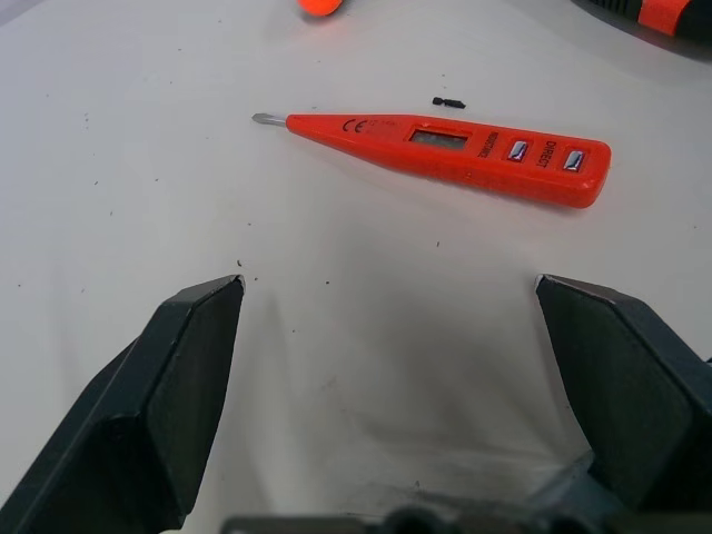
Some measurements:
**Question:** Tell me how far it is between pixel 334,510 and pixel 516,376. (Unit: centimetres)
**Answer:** They're about 4.9 centimetres apart.

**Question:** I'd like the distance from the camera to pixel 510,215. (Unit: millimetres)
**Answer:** The camera is 116 millimetres from pixel 510,215.

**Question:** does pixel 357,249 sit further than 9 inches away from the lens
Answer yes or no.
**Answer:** No

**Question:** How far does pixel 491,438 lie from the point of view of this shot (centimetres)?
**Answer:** I'd estimate 9.2 centimetres.

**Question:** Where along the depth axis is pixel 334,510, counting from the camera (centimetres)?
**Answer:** Maybe 9.2 centimetres.

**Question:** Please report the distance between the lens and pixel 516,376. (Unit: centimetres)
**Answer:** The camera is 9.7 centimetres from pixel 516,376.

